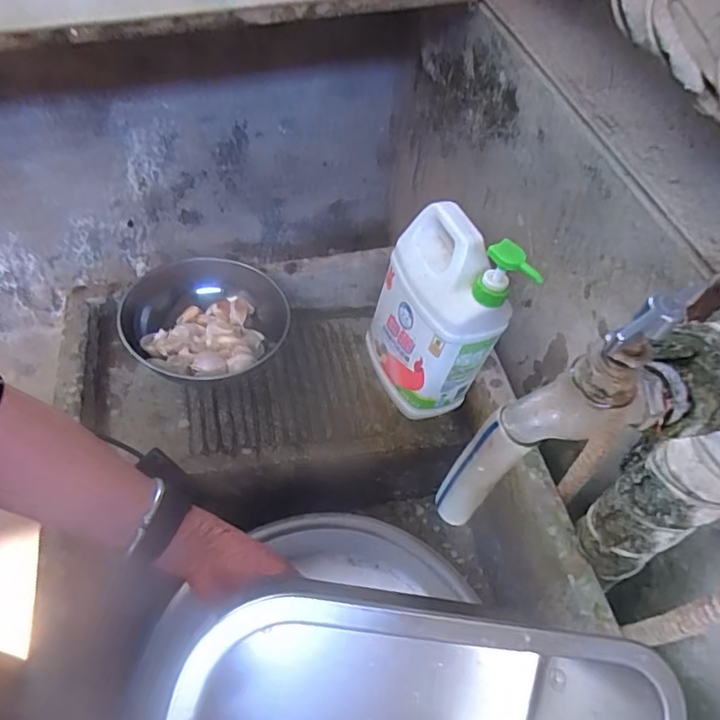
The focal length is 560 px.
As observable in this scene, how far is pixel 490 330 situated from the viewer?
1.854ft

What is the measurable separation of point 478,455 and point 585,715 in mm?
215

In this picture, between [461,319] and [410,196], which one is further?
[410,196]

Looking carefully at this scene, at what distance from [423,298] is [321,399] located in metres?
0.201

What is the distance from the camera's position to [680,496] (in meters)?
0.401

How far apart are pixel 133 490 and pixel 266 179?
798 millimetres

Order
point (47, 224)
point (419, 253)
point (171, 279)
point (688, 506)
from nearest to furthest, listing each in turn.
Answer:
point (688, 506) < point (419, 253) < point (171, 279) < point (47, 224)

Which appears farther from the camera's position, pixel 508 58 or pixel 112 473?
pixel 508 58

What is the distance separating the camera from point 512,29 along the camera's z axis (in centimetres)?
62.2

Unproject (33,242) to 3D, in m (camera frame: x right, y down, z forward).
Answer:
(-0.633, -0.227, 1.091)

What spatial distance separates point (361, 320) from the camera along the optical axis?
0.800 metres

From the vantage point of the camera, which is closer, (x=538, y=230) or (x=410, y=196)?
(x=538, y=230)

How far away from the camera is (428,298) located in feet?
1.864

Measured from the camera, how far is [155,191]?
41.92 inches

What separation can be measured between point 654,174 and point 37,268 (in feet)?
3.700

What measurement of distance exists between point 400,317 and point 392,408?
0.444 ft

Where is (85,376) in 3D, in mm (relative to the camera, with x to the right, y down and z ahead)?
(-317, 19, 650)

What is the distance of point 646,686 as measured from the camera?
29.5cm

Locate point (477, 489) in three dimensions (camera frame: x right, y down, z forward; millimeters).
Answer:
(55, 61, 266)

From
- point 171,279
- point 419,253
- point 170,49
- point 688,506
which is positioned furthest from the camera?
point 170,49

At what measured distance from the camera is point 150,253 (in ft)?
3.810

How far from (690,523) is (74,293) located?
69.7 cm

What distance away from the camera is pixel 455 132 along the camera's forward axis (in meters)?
0.824
